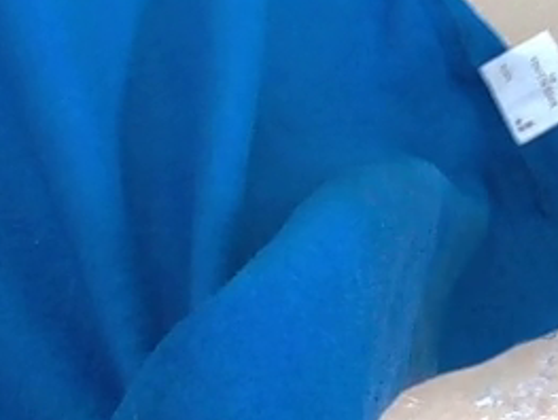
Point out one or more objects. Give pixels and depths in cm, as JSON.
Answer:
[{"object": "white label", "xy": [537, 88], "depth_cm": 33.1}]

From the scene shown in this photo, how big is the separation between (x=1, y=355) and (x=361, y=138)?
15.1cm

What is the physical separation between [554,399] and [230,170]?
0.491ft

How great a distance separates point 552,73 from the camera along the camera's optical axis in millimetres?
335

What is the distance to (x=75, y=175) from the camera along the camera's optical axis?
0.259 m

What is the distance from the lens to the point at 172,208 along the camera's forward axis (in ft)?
0.893

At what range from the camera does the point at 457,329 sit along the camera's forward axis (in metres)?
0.311

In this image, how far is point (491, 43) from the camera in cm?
33.0

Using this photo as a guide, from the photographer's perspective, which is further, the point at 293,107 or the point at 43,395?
the point at 293,107

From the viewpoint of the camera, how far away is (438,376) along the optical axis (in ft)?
1.001

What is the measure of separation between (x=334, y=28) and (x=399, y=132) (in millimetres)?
46

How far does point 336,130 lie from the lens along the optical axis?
31.1 cm

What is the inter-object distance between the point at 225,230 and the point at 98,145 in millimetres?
50

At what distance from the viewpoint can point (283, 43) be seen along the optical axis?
0.312 meters

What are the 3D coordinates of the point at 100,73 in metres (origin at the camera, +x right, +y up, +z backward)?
(-0.060, 0.045, -0.274)

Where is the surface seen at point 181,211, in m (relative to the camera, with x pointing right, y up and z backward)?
(-0.033, -0.001, -0.272)
